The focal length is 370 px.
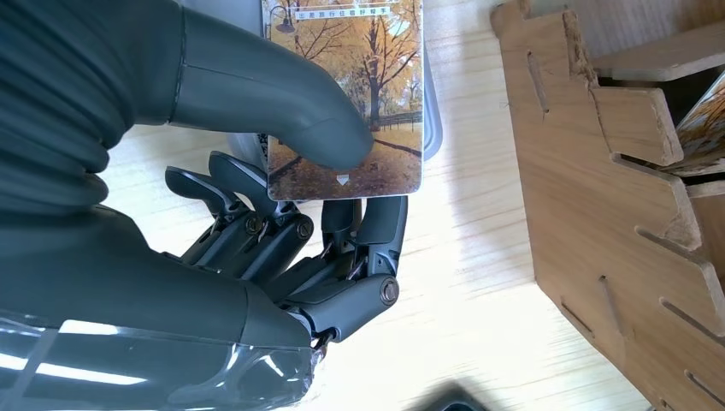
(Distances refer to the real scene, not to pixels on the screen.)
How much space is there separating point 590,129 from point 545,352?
188mm

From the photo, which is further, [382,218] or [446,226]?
[446,226]

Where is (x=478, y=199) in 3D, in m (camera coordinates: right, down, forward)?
(0.068, -0.006, 0.215)

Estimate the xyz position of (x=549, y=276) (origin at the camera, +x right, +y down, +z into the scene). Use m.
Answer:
(0.109, 0.038, 0.212)

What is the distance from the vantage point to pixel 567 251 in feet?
0.59

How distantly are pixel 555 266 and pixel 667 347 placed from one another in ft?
0.24

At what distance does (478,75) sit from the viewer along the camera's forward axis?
0.630 feet

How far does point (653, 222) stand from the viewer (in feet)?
0.39

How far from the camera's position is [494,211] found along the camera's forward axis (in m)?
0.22

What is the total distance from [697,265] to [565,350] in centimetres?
18.4

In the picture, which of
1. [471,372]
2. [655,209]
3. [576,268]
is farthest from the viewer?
[471,372]

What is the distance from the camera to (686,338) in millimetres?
121

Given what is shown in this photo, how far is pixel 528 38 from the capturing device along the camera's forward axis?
15.8 cm

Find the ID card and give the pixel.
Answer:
[397,94]

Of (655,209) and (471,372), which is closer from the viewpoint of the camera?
(655,209)

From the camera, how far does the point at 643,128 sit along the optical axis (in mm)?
113

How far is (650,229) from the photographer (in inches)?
4.76

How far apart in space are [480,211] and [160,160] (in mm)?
185
